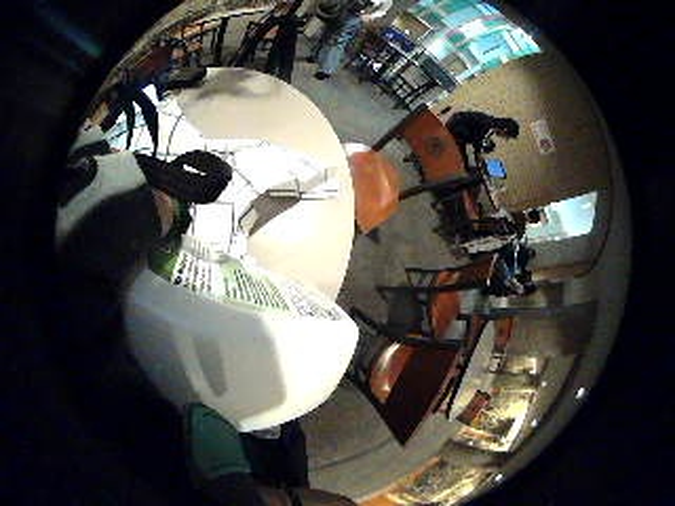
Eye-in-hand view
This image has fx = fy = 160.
What is the depth value of point (471, 300)? Tell me briefly.
The depth of point (471, 300) is 76.1 in.
In this image, which is closer: point (346, 121) or point (395, 374)? Use a full sentence.
In this photo, of point (346, 121) and point (395, 374), the one closer to the camera is point (395, 374).
Tell me the distance from the viewpoint to point (376, 294). Tell me briefly.
Point (376, 294) appears at a camera distance of 46.6 in.
40 in — is point (425, 224) closer than that to the camera? Write 1 for yes and 0 for no.
0
